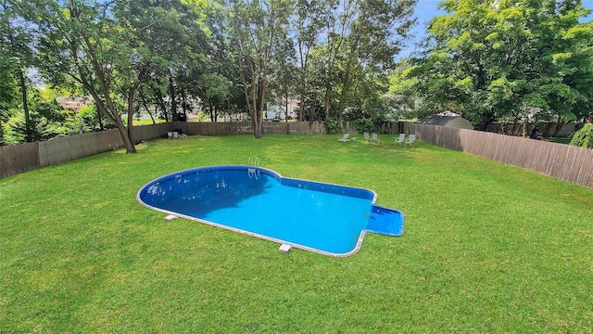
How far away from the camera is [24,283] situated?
3.43 meters

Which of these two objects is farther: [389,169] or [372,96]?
[372,96]

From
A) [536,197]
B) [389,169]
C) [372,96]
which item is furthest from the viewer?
[372,96]

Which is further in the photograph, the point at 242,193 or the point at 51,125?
the point at 51,125

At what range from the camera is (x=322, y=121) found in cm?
2108

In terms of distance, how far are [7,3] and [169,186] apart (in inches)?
323

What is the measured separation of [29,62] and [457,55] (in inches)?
805

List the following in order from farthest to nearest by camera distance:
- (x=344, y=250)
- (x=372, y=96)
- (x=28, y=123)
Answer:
(x=372, y=96) > (x=28, y=123) > (x=344, y=250)

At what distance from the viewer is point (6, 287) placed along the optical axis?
3.38 m

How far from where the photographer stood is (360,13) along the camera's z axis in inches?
668

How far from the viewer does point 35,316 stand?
2920 mm

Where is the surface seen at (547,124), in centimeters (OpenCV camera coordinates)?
(1962, -330, 1992)

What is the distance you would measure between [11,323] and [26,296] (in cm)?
45

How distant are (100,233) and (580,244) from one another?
8.65m

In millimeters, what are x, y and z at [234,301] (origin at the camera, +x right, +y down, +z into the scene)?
(-764, 1660, 3156)

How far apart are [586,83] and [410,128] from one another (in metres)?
8.86

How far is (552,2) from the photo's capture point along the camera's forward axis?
13.1m

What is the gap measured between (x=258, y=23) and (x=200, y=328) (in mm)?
15701

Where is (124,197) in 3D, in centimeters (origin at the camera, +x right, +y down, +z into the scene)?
(-438, 77, 648)

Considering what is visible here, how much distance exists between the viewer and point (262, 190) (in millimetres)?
8320

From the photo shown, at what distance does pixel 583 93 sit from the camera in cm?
1340

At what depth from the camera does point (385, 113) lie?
20781 mm

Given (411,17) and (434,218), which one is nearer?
(434,218)
